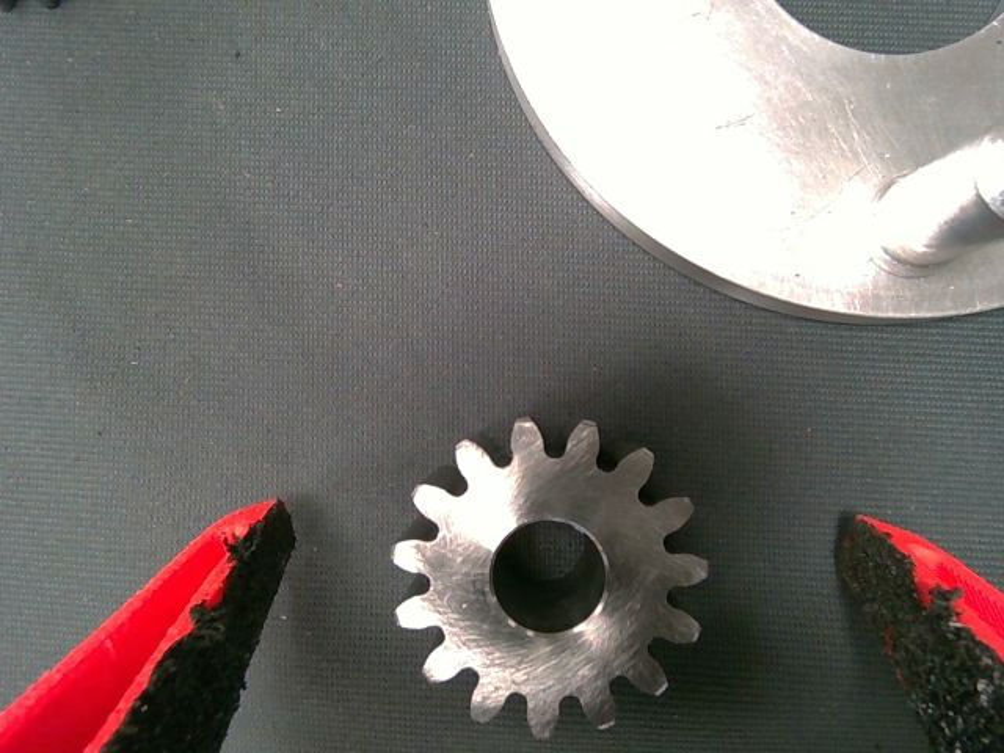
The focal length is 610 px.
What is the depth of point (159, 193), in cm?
10.5
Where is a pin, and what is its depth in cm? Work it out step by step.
Position in the image: (940, 218)
Opposite edges: (923, 166), (960, 256)
Span in the image = sqrt((960 - 923)^2 + (256 - 166)^2) = 97 px
True span ≈ 1.4 cm
Distance = focal length * true span / span in the image = 610 * 1.4 / 97 = 8.8 cm
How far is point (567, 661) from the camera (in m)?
0.077
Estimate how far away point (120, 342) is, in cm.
10.4
